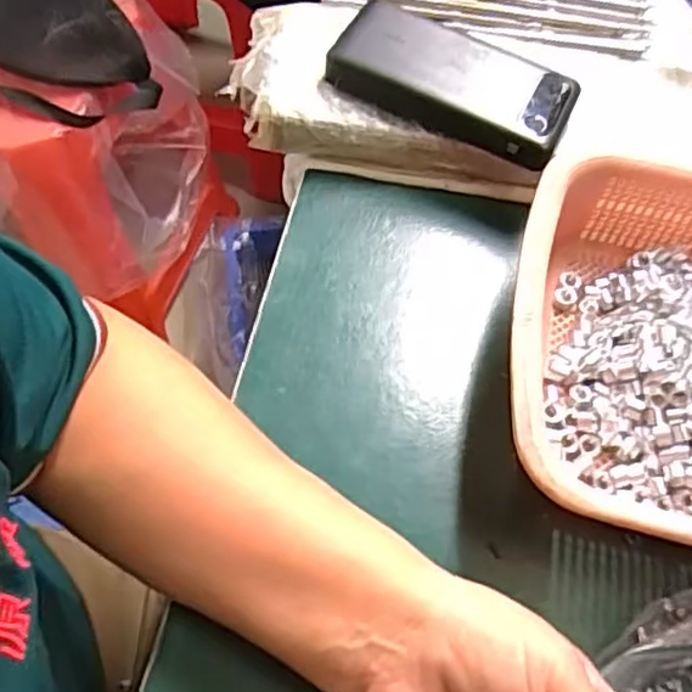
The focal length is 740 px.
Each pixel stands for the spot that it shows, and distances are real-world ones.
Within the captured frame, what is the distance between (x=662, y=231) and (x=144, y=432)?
0.32 m

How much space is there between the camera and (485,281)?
1.897 ft

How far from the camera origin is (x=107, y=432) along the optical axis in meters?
0.34

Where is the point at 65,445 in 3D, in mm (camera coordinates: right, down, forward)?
(-120, 42, 338)

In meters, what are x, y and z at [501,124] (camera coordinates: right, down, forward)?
(0.097, -0.137, 0.440)

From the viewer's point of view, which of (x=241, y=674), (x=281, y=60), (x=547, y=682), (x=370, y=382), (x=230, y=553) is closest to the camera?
(x=547, y=682)

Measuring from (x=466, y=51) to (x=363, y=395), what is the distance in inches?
9.03

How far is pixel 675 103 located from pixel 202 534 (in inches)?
16.24

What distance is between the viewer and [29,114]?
80.5cm

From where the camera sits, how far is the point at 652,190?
41.9cm

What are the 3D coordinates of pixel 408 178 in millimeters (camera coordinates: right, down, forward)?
(42, -113, 485)

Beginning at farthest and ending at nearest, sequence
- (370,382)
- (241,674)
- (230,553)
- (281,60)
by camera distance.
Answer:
(281,60) → (370,382) → (241,674) → (230,553)

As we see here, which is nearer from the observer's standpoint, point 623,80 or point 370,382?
point 370,382

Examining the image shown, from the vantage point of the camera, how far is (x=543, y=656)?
28.3 centimetres

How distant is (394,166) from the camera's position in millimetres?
481

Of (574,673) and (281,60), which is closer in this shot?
(574,673)

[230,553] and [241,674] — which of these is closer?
[230,553]

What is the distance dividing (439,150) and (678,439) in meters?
0.23

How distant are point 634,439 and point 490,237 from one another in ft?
0.56

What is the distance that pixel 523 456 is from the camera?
331 millimetres

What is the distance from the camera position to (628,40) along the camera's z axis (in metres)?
0.50

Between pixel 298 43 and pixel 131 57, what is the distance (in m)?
0.42

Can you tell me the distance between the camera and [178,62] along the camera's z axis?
94.9 centimetres
